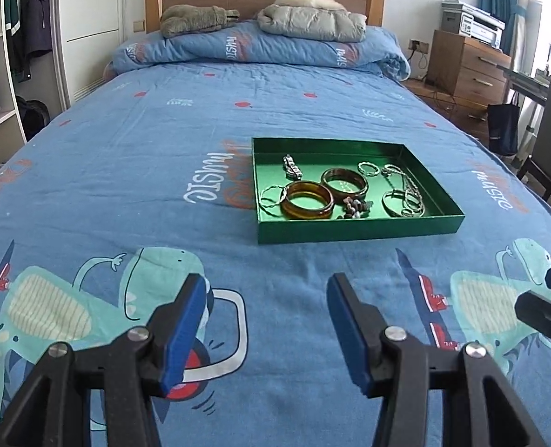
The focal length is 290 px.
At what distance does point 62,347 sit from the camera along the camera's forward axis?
0.063 metres

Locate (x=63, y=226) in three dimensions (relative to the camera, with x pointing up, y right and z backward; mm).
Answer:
(-10, -308, -334)

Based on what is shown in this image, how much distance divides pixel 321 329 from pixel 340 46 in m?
1.381

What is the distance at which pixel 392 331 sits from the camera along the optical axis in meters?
0.079

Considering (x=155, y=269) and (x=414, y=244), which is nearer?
(x=155, y=269)

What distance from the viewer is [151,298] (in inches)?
10.81

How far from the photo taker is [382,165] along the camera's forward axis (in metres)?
0.498

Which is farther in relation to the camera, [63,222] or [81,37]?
[81,37]

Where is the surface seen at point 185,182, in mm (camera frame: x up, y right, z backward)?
(62, -137, -419)

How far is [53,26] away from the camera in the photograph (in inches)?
32.33

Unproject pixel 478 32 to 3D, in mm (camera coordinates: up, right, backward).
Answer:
(1234, 1381, -1218)

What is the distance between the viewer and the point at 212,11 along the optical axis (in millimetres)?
1116

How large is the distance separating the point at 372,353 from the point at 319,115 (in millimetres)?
700

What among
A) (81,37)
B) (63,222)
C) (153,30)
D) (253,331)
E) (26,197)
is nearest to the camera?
(253,331)

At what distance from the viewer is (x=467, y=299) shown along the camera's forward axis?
0.938ft

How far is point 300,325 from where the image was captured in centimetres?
26.7

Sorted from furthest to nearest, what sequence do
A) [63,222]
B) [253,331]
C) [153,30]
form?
[153,30]
[63,222]
[253,331]

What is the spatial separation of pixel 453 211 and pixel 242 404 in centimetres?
38.0

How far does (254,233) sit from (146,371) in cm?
28.7

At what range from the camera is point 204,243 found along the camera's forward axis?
1.097 feet

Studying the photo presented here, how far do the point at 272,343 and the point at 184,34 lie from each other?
143.8cm

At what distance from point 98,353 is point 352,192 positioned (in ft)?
1.250

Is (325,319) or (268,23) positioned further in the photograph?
(268,23)
